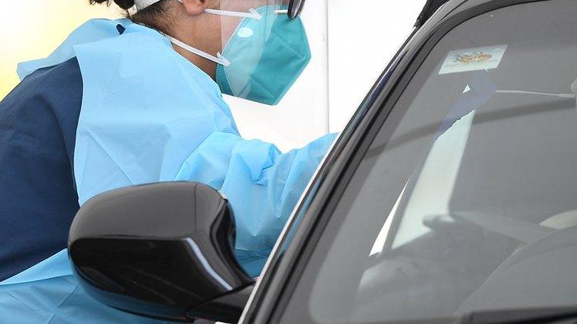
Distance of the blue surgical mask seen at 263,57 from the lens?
149.0 cm
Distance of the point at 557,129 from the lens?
95.1 cm
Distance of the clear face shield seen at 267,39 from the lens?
147.5 cm
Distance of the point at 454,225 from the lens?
92.4 cm
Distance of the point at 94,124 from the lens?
118.9 cm
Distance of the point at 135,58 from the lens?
124.2 cm
